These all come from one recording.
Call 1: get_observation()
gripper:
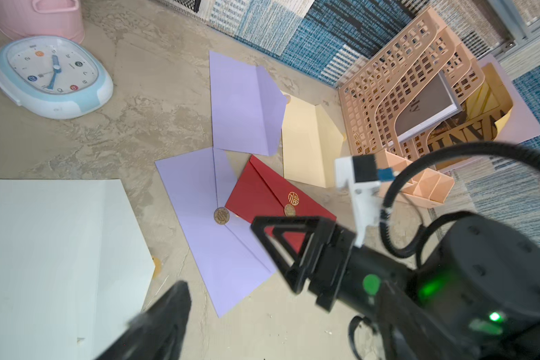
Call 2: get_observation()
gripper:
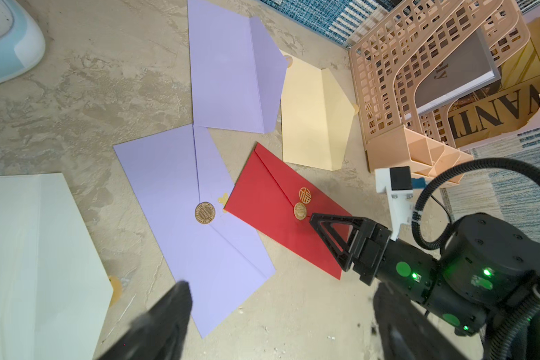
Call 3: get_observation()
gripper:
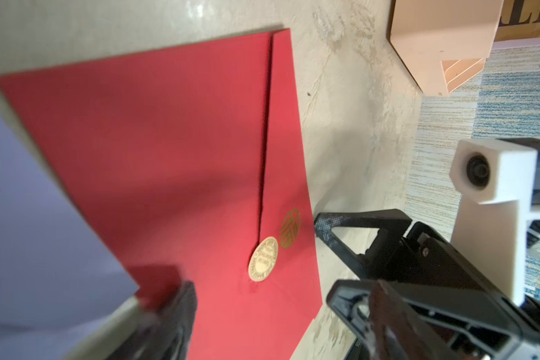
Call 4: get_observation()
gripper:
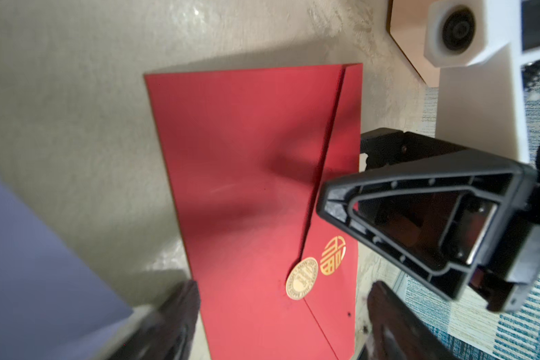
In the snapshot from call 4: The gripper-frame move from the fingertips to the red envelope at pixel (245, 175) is 1.9 cm to the left, 3.4 cm up and 3.1 cm forward.
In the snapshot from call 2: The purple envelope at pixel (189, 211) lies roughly 21.2 cm from the fingertips.
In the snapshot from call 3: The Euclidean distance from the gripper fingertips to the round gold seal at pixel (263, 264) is 4.6 cm.
